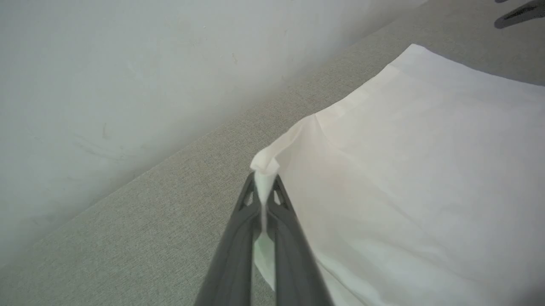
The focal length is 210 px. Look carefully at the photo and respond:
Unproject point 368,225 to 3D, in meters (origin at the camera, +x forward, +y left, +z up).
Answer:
(0.177, -0.084, -0.066)

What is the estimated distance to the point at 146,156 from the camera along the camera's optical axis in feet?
1.25

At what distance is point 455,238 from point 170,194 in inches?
10.89

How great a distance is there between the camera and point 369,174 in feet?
0.67

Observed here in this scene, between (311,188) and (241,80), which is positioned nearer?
(311,188)

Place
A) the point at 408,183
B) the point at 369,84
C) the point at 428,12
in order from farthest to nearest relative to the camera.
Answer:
the point at 428,12
the point at 369,84
the point at 408,183

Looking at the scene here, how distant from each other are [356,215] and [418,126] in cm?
12.5

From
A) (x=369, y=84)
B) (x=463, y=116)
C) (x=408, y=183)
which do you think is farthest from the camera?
(x=369, y=84)

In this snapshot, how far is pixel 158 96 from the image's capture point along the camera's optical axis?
0.31m

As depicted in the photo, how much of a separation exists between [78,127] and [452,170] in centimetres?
45.0

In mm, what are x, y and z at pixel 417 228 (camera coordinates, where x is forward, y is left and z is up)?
(171, -123, -67)

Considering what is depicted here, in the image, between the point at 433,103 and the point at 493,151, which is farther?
the point at 433,103

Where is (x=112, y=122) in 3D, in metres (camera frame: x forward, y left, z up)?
(0.304, 0.232, 0.038)

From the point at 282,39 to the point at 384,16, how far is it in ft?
0.86

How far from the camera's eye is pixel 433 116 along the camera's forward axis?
22.8 cm

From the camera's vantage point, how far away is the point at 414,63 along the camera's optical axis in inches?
11.13

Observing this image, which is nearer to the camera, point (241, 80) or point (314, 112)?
point (314, 112)

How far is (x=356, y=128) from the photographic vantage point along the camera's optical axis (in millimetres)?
236

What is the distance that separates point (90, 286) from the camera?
0.20m

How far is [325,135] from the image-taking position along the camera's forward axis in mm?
236

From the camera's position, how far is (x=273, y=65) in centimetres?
38.4

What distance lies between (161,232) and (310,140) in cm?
18.4

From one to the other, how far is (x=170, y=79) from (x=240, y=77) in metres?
0.11
